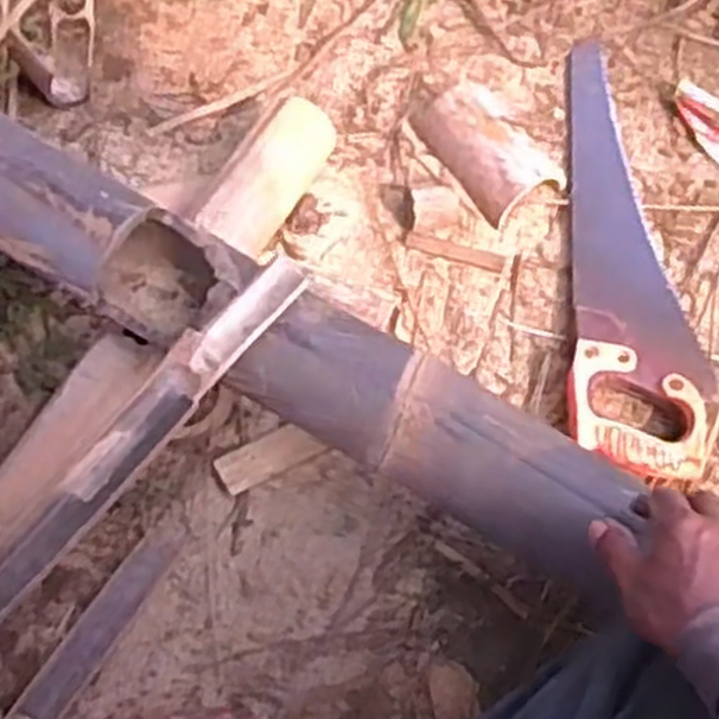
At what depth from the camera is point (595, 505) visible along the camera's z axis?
67.9cm

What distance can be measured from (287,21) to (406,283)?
344 mm

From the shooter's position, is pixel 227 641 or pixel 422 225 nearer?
pixel 227 641

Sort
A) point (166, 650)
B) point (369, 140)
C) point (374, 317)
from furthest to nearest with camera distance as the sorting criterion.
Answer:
point (369, 140) > point (374, 317) > point (166, 650)

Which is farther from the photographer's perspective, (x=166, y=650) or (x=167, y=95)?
(x=167, y=95)

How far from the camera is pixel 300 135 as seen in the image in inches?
36.84

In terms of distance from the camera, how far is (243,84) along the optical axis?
3.415 feet

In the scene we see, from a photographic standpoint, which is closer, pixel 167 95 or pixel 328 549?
pixel 328 549

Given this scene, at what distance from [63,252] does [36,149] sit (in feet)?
0.282

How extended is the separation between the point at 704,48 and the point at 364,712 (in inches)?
28.89

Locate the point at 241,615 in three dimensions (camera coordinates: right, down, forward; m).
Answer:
(-0.095, 0.207, 0.796)

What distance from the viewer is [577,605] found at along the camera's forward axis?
2.534ft

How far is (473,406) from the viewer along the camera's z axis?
0.721 m

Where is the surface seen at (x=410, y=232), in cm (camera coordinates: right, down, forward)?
(4.8, -11.8, 93.2)

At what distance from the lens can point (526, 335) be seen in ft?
2.918

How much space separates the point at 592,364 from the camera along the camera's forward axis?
84.7 cm

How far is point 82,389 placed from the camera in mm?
806

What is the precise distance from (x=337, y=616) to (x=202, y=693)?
4.76 inches

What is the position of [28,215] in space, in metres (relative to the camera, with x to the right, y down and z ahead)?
(-0.253, -0.109, 0.779)

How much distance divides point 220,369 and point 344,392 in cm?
9.1

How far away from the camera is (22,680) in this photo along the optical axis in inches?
31.21

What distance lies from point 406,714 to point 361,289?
36.2 cm

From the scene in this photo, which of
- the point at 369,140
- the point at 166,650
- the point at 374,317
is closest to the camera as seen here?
the point at 166,650
